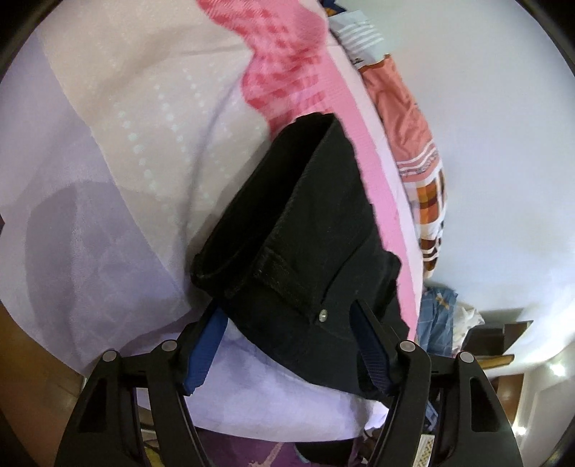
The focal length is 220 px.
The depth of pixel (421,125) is 48.5 centimeters.
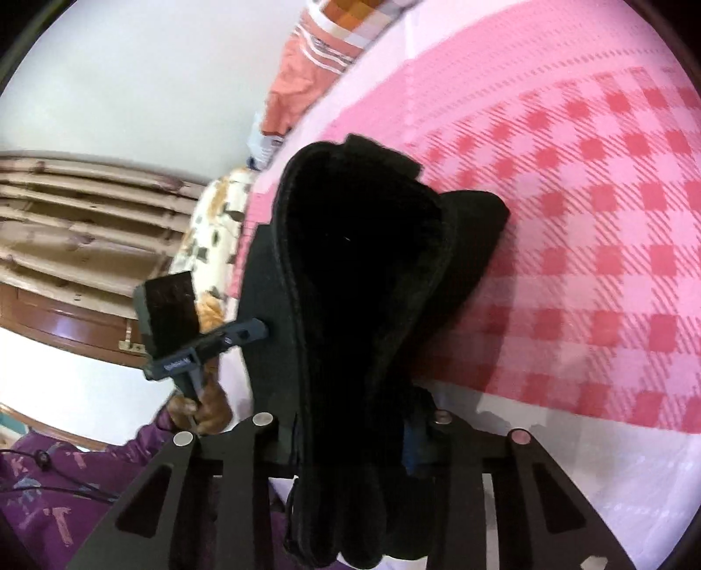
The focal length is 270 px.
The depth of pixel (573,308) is 8.2 centimeters.
